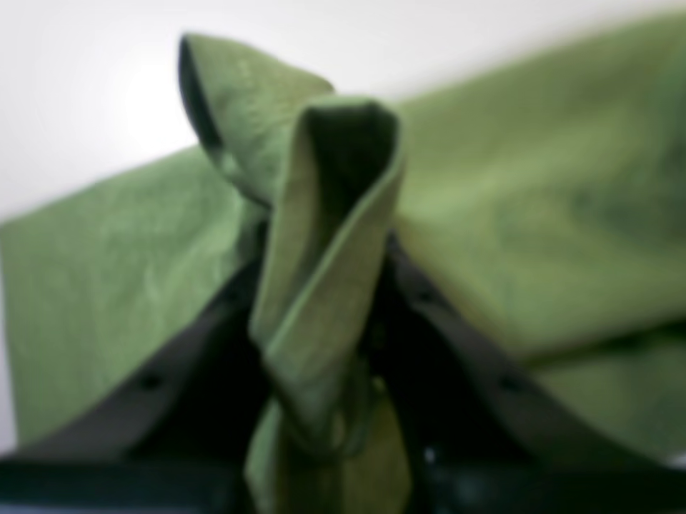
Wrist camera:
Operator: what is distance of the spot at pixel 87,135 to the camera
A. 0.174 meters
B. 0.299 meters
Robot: A
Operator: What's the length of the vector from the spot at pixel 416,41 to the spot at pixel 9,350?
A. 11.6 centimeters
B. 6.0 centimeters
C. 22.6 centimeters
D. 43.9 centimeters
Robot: C
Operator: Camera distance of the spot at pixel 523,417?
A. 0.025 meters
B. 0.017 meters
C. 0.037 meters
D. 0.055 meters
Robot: D
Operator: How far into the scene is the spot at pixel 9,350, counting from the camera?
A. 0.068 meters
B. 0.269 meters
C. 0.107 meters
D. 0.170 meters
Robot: D
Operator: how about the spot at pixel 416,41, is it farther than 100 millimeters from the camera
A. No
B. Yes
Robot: B
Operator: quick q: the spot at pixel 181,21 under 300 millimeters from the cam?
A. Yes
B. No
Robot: A
